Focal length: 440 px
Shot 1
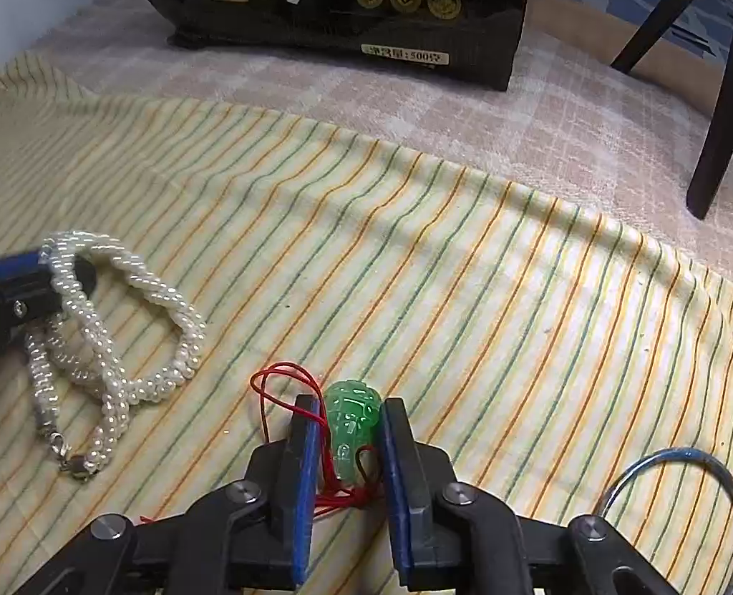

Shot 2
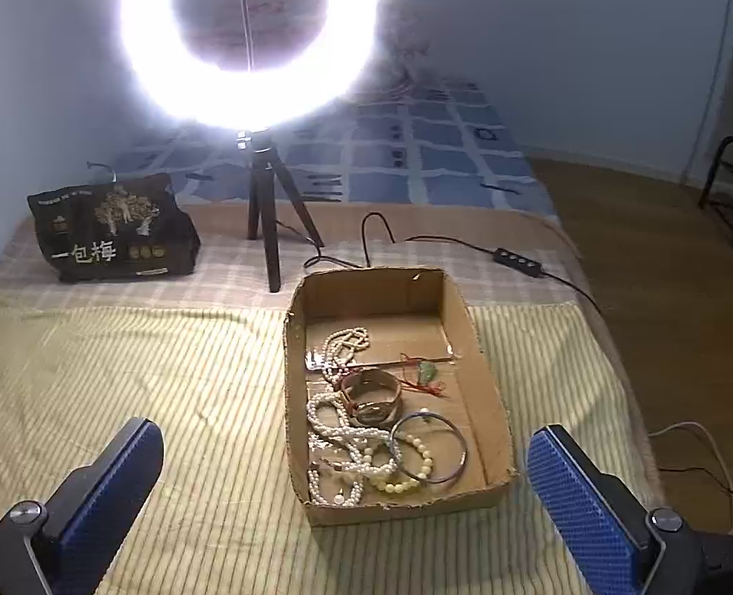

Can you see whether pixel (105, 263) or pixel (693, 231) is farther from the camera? pixel (693, 231)
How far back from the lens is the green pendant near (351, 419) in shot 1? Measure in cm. 11.7
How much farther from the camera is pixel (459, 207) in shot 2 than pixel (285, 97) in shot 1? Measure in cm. 51.6
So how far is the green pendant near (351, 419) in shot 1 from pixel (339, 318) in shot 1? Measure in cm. 3.5
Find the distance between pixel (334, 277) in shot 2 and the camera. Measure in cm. 47.8
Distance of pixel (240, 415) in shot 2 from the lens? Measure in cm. 41.0
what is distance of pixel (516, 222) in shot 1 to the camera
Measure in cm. 15.6
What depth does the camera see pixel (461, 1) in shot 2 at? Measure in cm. 135.6
